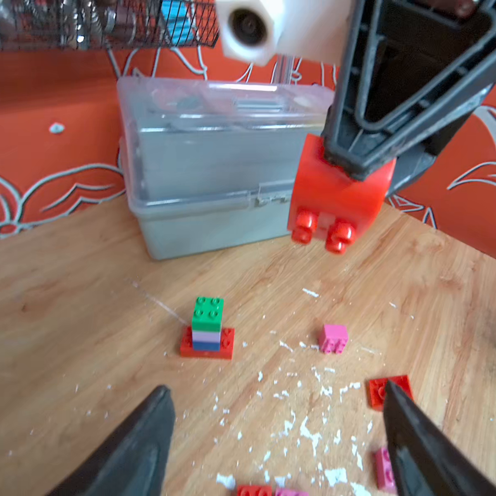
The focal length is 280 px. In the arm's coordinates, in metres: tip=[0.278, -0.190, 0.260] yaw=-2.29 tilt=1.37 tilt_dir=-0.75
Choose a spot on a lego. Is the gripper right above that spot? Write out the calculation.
Lego: at (208, 314)
Spot straight below the gripper: below the image
Offset right in the image: about -0.052 m
Offset up in the image: about 0.152 m
Image right, in the arm's axes = (cos(yaw), sin(yaw)) = (cos(-2.29), sin(-2.29)) = (-0.659, -0.752)
Image up, in the arm's axes = (-sin(yaw), cos(yaw)) = (0.752, -0.659)
Move = offset right * image right + offset up * image up = -0.052 * (-0.659, -0.752) + 0.152 * (0.752, -0.659) = (0.149, -0.061) m
New position = tip + move = (0.278, -0.190) + (0.149, -0.061) = (0.427, -0.251) m
Distance to move = sqrt(0.149^2 + (-0.061)^2) = 0.161 m
Lined up (within 0.02 m)? 0.161 >= 0.02, so no
